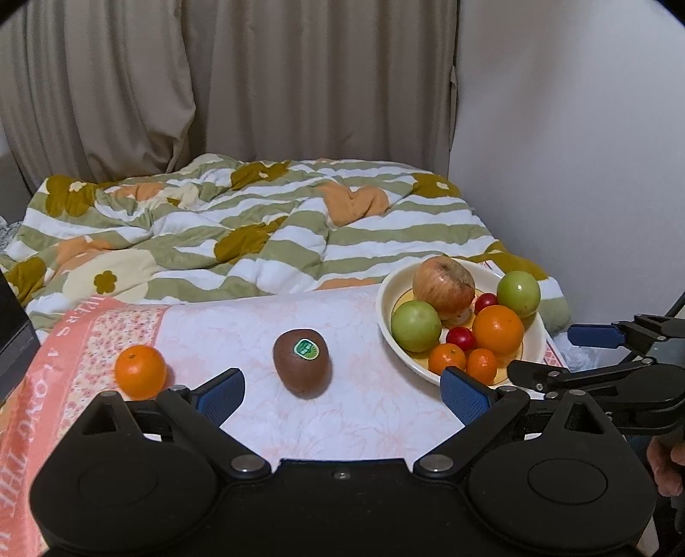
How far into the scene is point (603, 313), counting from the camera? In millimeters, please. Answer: 611 millimeters
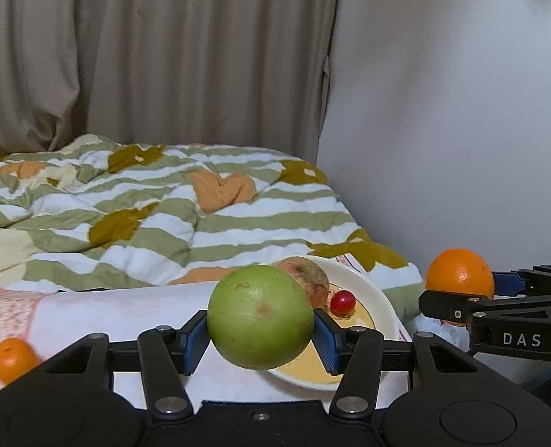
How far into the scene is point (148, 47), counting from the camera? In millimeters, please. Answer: 1075 millimeters
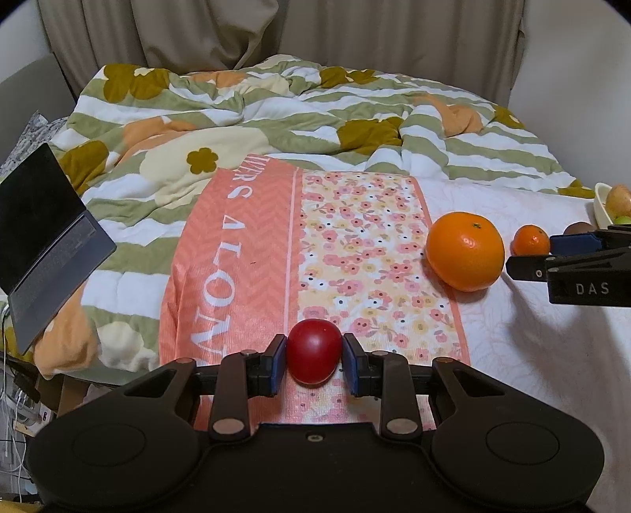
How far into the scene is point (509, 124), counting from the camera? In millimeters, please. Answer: 790 millimeters
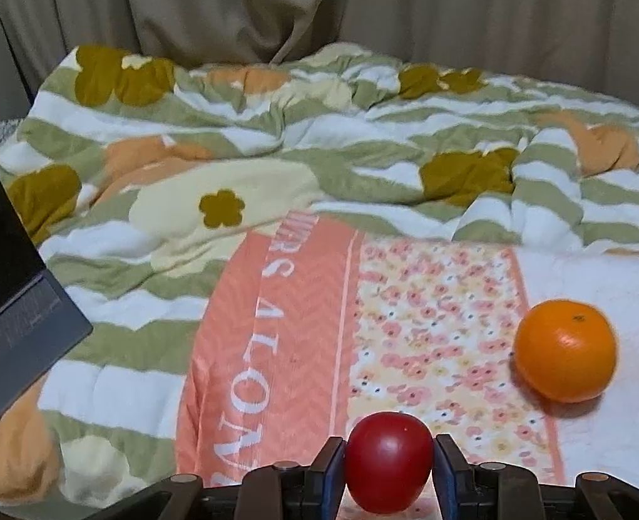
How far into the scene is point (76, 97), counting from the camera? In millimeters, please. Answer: 872 millimeters
